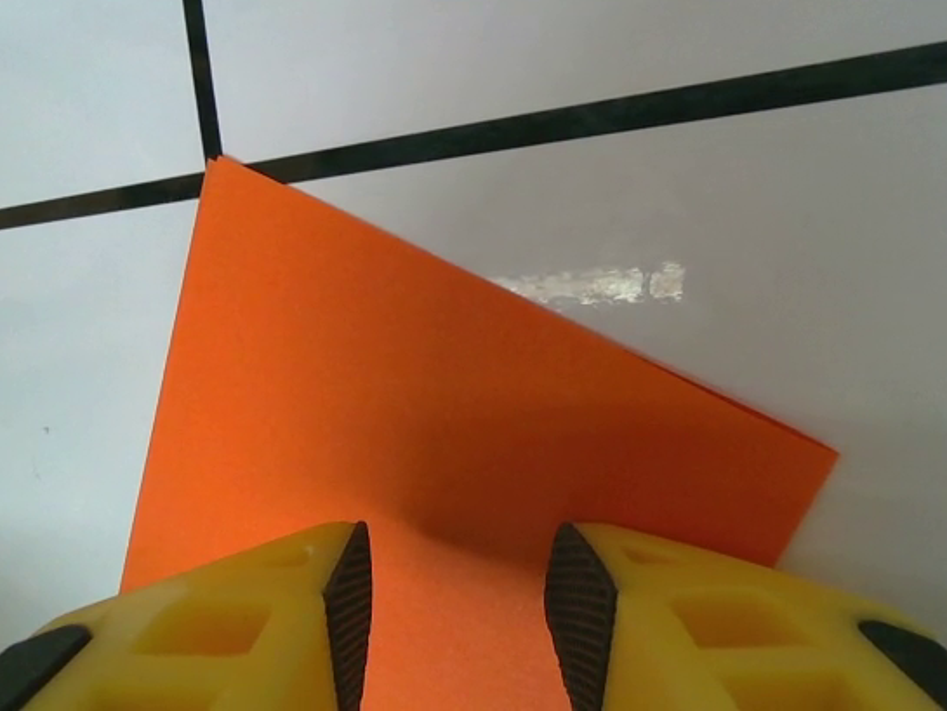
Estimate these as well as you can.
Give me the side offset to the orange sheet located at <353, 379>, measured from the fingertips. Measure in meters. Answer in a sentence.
The lateral move that lines the hand up with the orange sheet is 0.017 m left.
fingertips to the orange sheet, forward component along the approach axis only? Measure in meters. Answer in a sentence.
Counting only the direction the gripper points, the orange sheet is ahead of the jaw tips by 0.019 m.
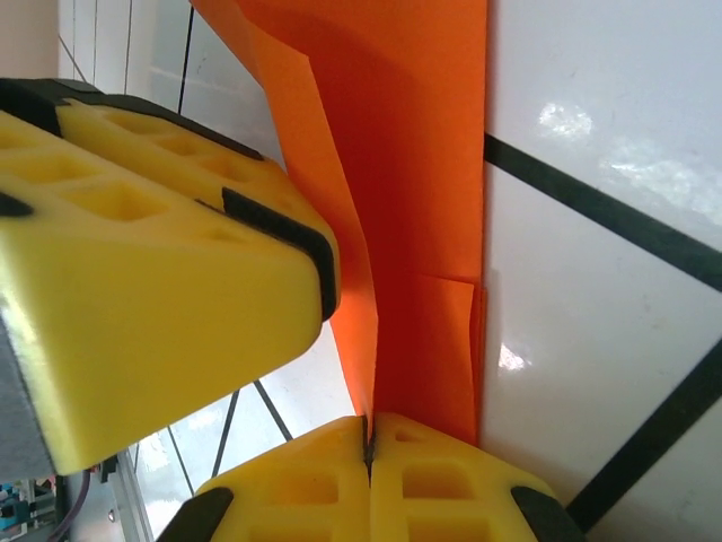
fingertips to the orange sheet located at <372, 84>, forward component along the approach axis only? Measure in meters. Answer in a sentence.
Counting only the direction the gripper points, the orange sheet is ahead of the jaw tips by 0.029 m.
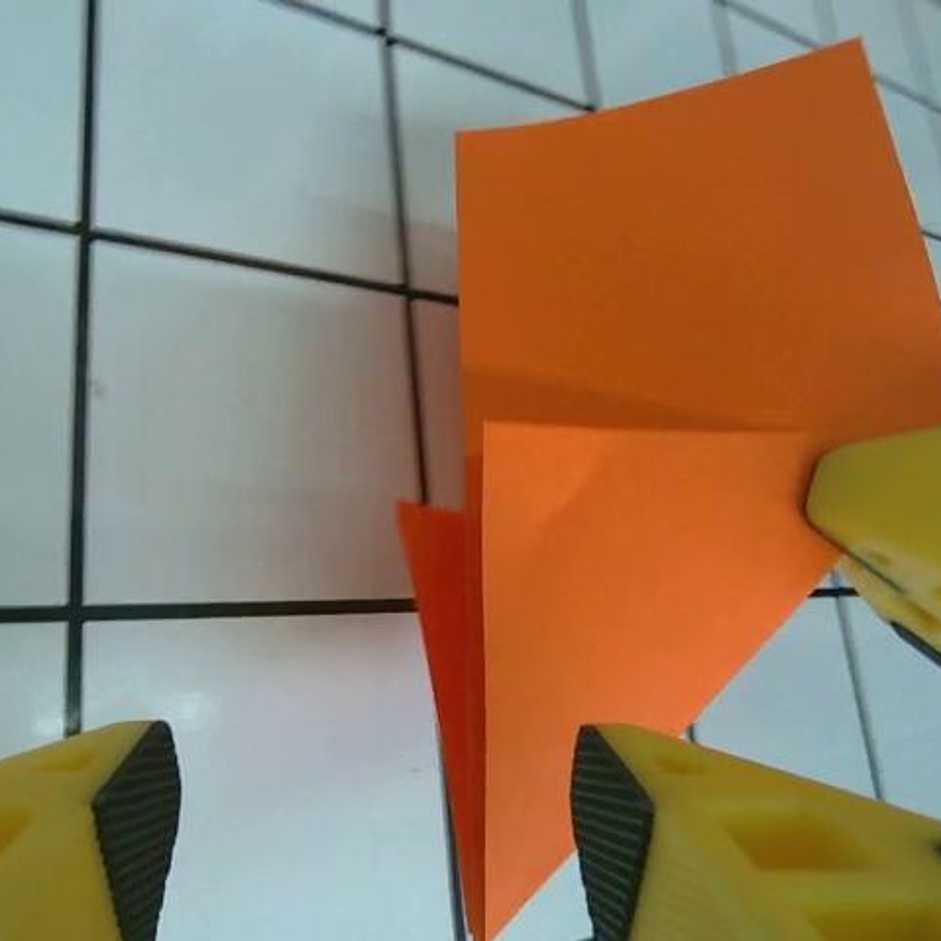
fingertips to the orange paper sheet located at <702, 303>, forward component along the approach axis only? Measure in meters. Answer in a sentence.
Counting only the direction the gripper points, the orange paper sheet located at <702, 303> is ahead of the jaw tips by 0.096 m.
